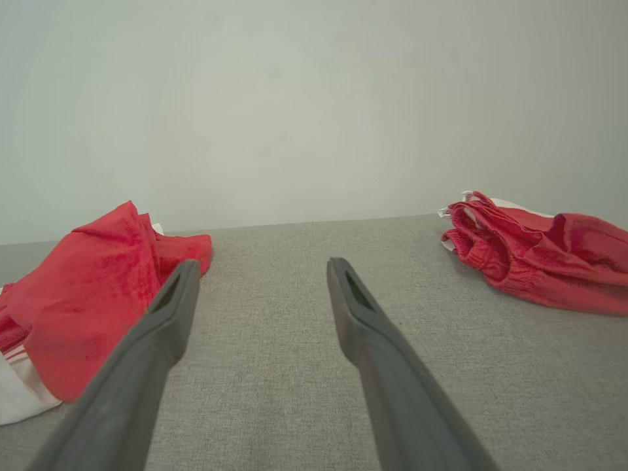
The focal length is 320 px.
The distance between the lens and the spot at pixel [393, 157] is 578 millimetres.
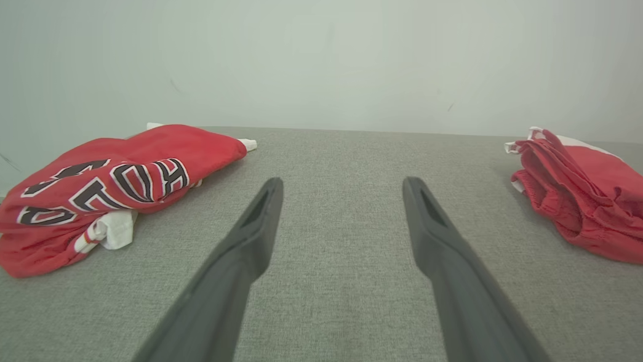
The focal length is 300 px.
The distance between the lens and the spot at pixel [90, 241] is 239 millimetres.
